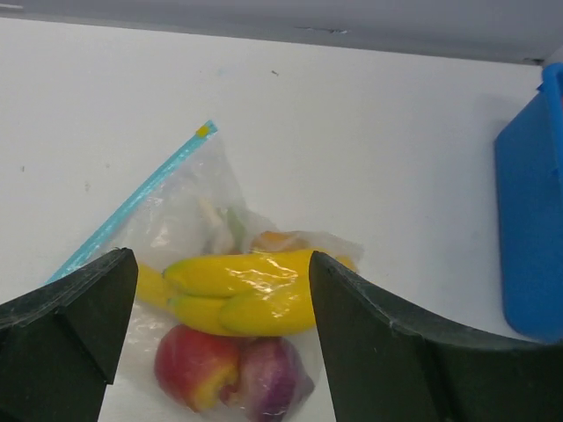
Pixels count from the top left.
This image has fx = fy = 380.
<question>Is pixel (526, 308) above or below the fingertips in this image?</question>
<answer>below</answer>
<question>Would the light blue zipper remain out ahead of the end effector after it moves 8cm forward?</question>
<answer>yes</answer>
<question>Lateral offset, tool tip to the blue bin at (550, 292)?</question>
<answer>right 34.4cm</answer>
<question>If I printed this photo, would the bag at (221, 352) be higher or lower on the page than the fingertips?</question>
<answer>lower</answer>
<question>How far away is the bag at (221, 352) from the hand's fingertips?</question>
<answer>19.4cm</answer>
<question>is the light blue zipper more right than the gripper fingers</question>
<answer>no</answer>
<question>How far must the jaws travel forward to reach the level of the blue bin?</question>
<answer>11.4cm</answer>
